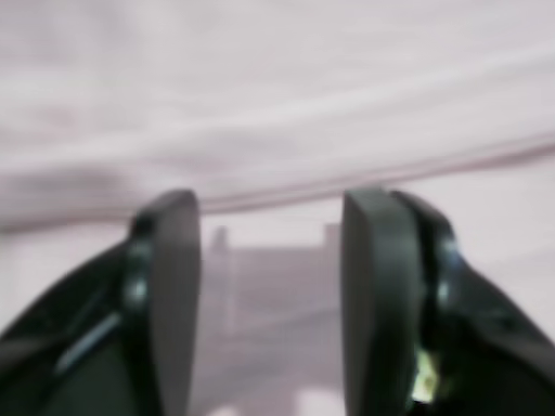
Question: Tell me how far into the scene point (543, 290) sits, measured from the camera. [inches]
Answer: 6.3

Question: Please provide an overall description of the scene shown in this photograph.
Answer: The view is blurry and is mostly filled with pale, slightly pinkish fabric that has a fold or edge running across it. Two dark gripper fingers with grey inner faces enter from the lower left and lower right. A small yellowish-green patch is visible near the right finger.

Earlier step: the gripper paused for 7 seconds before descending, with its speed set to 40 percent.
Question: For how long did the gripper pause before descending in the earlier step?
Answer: The gripper paused for 7 seconds.

Question: Is the distance from the camera to point (478, 156) smaller than the distance from the camera to point (254, 51)?
Answer: Yes

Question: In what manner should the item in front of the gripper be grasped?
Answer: Gently, by pinching a fold.

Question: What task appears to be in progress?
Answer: The gripper appears to be handling or arranging a piece of cloth.

Question: If you measured straight from the point located at (450, 41) to point (146, 135) with a ruler, what would you get? [inches]
Answer: 4.2

Question: what is distance of the point located at (450, 41) to the camera
[inches]
Answer: 7.6

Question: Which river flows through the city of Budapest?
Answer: The Danube flows through Budapest.

